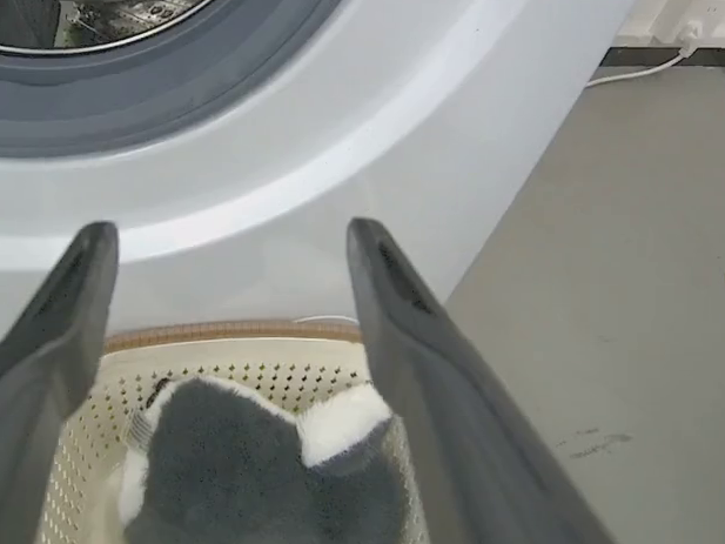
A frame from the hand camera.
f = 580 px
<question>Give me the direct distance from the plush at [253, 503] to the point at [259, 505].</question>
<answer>Approximately 0.005 meters.</answer>
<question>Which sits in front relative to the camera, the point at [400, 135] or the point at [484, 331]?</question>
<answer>The nearer one is the point at [400, 135].</answer>
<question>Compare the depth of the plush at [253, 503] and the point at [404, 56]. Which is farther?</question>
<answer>The plush at [253, 503], by depth.</answer>
